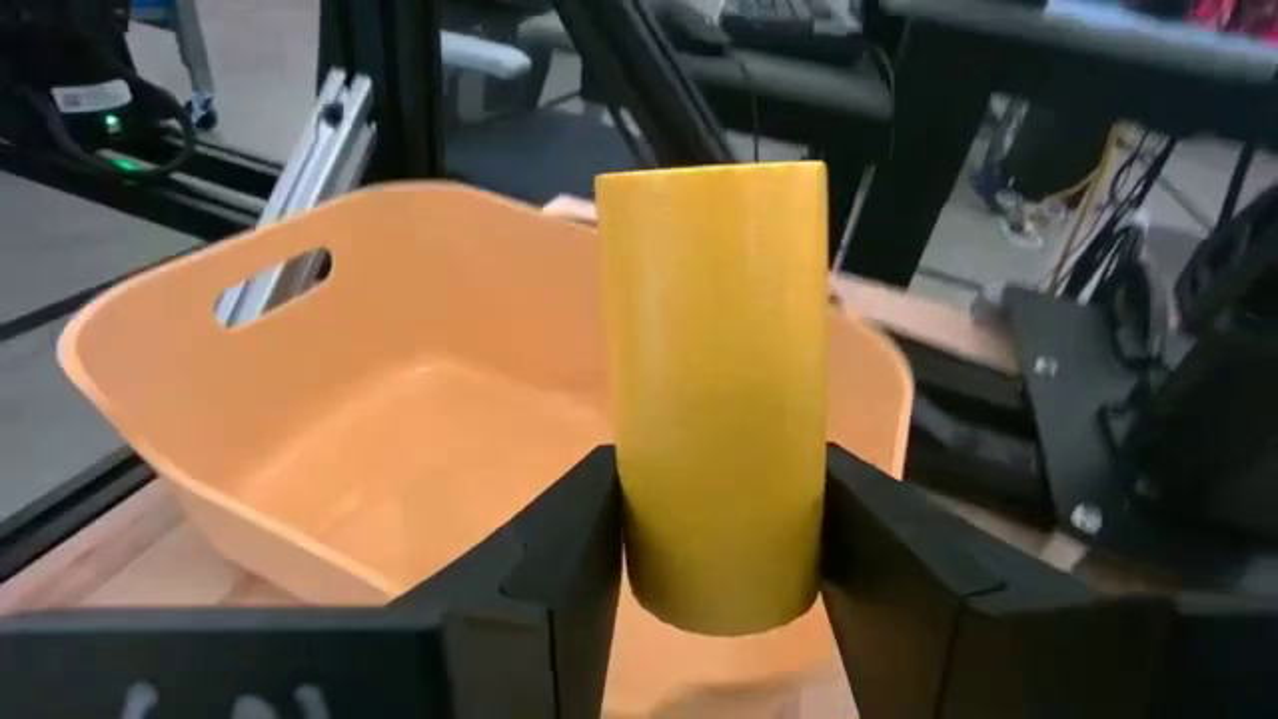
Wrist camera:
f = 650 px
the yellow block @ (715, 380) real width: 28 mm.
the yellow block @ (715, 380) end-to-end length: 61 mm.
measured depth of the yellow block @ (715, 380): 80 mm.
